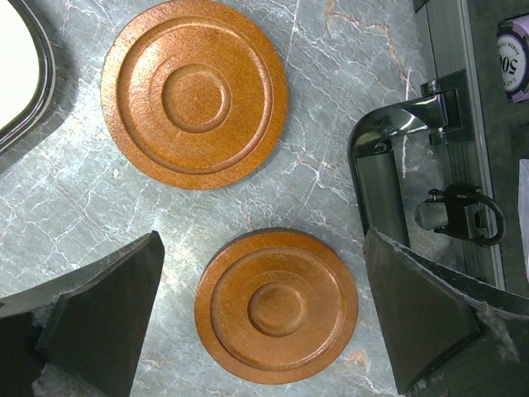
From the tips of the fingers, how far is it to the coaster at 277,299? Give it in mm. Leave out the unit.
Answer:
105
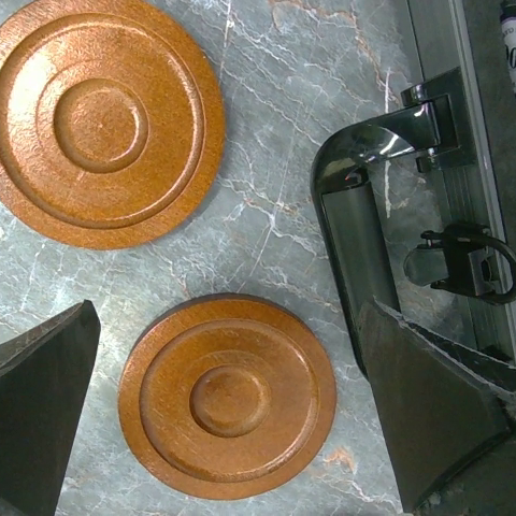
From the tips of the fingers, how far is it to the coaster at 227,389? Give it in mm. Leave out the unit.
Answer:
99
